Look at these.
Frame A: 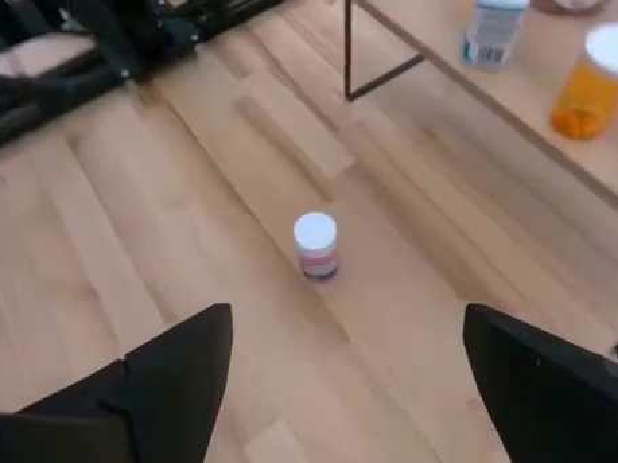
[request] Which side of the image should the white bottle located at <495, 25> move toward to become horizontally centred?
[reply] left
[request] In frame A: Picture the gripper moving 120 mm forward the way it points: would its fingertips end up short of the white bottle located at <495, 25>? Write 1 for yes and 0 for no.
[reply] 1
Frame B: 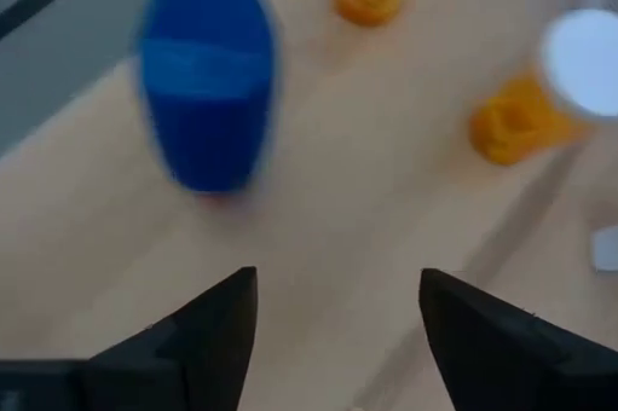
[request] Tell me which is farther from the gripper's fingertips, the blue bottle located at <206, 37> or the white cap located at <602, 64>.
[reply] the white cap
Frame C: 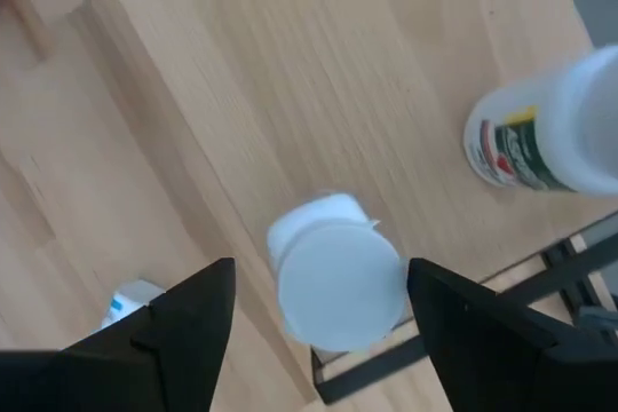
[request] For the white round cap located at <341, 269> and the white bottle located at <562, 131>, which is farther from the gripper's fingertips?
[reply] the white bottle
